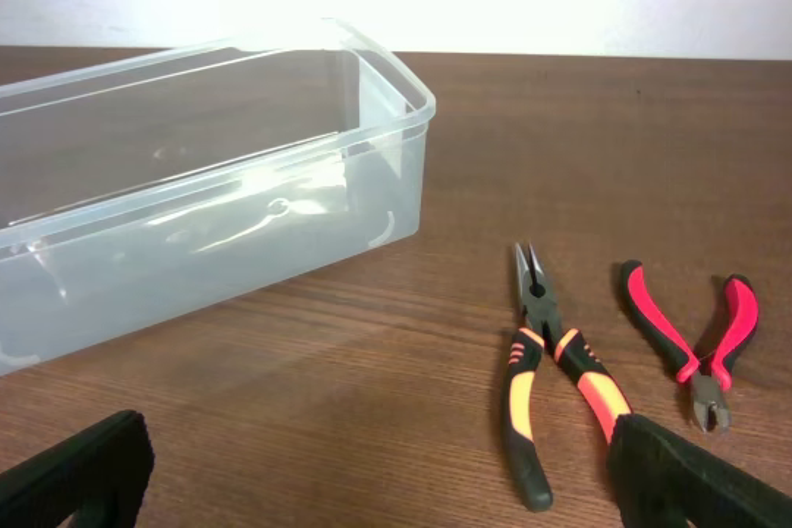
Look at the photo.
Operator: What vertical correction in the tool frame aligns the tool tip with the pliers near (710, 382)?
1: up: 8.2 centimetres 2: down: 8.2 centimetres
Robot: 2
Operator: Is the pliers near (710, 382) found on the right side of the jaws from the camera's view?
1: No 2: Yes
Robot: 2
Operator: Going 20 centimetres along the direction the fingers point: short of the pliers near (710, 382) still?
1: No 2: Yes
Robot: 1
